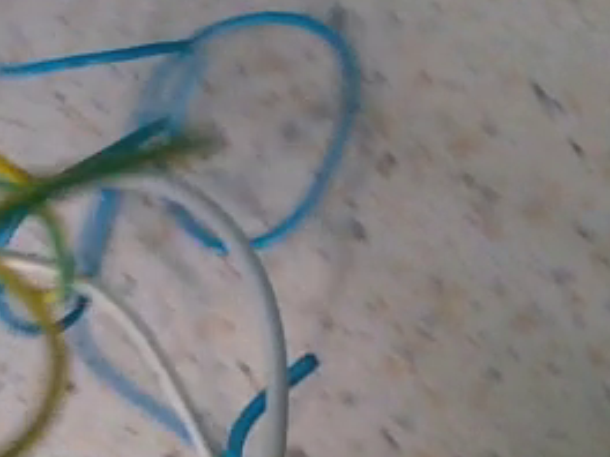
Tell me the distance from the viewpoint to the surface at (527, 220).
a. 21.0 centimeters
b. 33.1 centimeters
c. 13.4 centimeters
c
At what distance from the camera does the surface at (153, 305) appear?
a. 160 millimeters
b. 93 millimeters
a
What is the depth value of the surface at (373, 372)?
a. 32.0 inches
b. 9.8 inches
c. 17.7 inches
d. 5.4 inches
d
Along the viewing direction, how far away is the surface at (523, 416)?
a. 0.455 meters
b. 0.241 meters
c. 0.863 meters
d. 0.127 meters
d
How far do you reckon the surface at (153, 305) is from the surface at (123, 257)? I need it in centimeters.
1.2 centimeters
